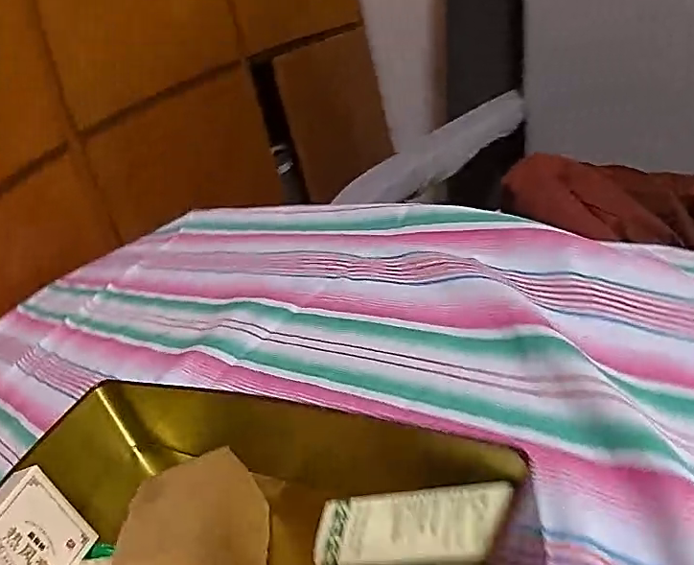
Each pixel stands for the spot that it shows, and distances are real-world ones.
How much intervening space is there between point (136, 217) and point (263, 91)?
369mm

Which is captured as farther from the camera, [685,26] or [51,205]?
[51,205]

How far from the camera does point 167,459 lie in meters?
0.332

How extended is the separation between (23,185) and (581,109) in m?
0.846

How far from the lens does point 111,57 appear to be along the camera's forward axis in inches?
34.64

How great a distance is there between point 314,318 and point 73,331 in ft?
1.044

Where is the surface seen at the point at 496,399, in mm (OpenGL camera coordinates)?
(72, -56, -274)

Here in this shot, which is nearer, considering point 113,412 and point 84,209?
point 113,412

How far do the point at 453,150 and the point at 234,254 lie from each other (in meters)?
0.358

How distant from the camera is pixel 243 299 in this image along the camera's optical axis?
1.544ft

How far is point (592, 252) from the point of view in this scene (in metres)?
0.349

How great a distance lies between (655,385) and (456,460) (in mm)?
117

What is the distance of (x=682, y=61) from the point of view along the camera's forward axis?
71.2cm

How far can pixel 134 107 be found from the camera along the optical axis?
931 mm

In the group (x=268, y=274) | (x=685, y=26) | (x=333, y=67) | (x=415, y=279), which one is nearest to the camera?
(x=415, y=279)

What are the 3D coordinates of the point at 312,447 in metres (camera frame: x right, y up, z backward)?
(-0.016, -0.069, -0.245)

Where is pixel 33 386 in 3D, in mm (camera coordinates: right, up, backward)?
(-304, -75, -502)

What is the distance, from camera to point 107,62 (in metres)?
0.876

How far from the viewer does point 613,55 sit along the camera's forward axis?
786mm

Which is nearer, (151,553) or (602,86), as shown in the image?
(151,553)

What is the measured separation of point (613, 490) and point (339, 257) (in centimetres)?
31.7

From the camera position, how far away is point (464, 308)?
1.144 feet

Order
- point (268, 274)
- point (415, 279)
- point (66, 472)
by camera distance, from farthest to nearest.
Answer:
point (268, 274) > point (415, 279) > point (66, 472)
